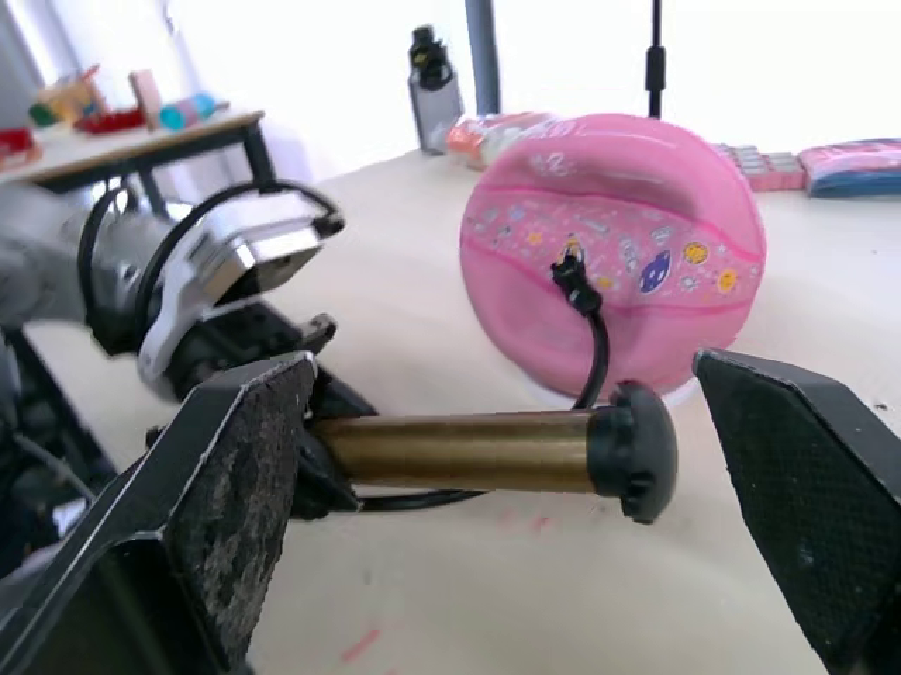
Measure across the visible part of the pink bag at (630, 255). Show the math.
True span ≈ 17.7 cm
Opposite edges: (461, 255), (765, 255)
Span in pixels = 765 - 461 = 304 px
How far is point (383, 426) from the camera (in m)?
0.24
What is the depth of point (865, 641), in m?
0.06
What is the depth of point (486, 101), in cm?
113.2
